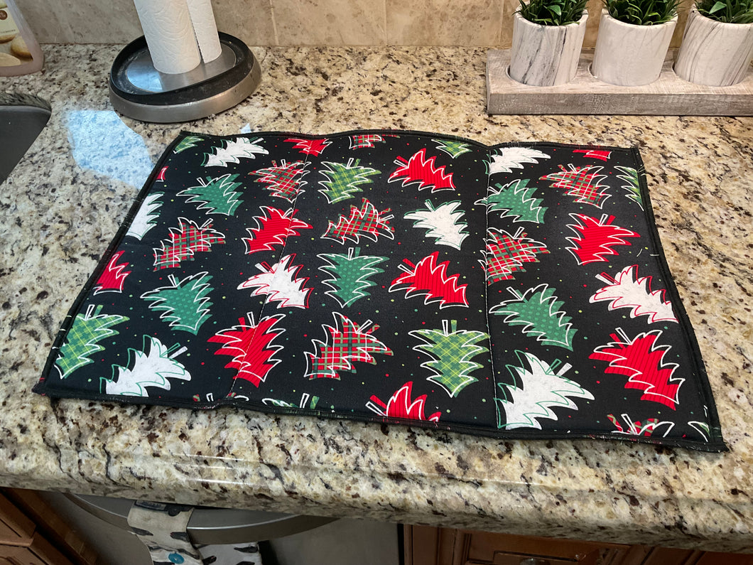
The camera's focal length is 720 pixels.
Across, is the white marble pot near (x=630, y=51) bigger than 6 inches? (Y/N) N
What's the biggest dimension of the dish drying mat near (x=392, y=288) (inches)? 22.3 inches
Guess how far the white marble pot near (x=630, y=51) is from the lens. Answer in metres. 0.846 metres
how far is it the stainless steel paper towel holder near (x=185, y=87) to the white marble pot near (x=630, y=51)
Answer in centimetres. 55.0 centimetres
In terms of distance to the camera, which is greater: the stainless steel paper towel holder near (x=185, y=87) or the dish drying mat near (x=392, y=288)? the stainless steel paper towel holder
